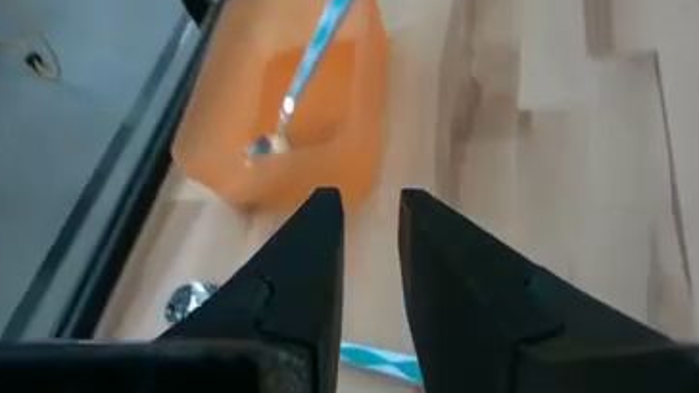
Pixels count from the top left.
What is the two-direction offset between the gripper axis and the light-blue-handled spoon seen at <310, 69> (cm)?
Move the gripper 1.5 centimeters to the left and 7.7 centimeters down.
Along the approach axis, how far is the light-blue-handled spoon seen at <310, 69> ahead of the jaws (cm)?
Close to 34.4 centimeters.
